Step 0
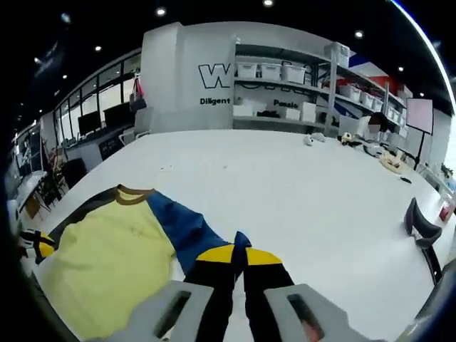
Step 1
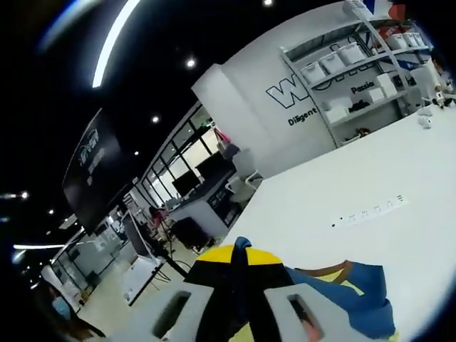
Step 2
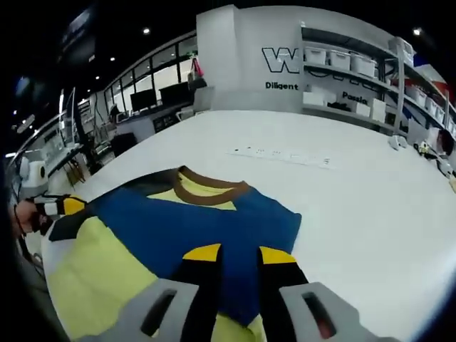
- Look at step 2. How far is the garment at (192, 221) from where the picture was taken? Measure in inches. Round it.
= 8
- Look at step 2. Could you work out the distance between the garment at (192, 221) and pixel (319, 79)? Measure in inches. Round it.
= 102
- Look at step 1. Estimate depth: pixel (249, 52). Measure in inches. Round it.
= 78
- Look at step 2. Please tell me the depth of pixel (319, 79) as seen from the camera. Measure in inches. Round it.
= 68
